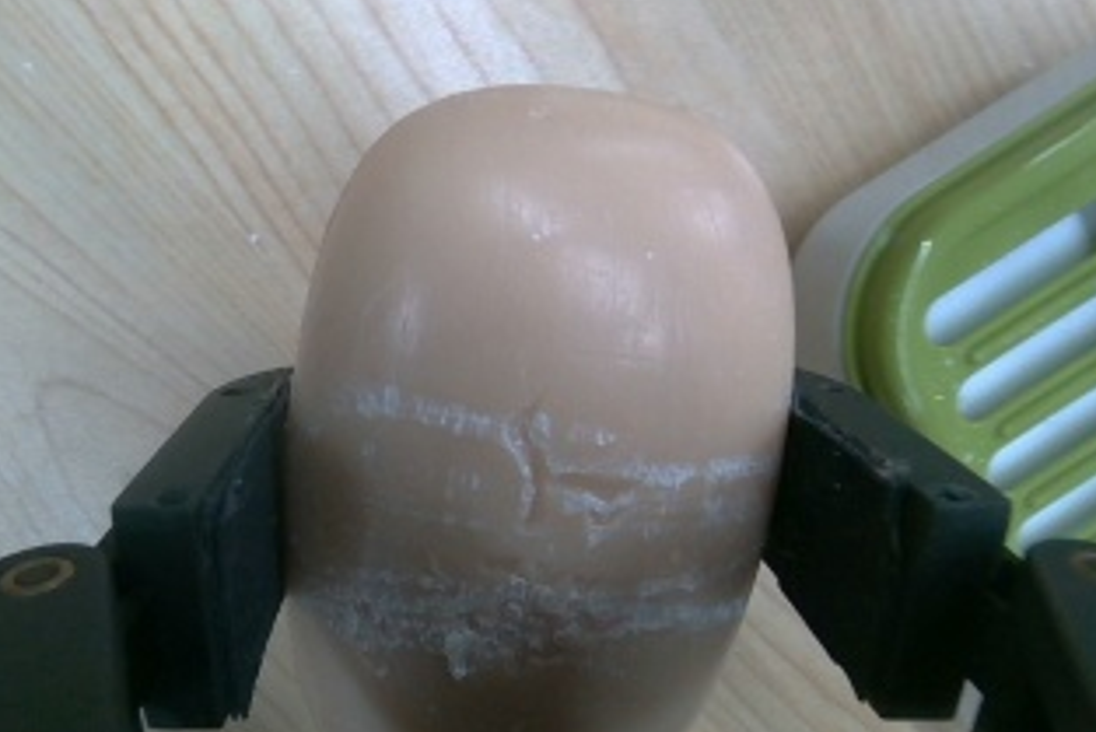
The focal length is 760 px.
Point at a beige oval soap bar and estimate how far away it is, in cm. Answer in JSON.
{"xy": [540, 376], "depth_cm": 7.3}
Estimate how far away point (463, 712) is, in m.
0.08
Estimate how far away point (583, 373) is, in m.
0.07
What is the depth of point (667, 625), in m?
0.08
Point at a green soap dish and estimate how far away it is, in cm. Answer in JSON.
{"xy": [1010, 274], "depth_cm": 14.2}
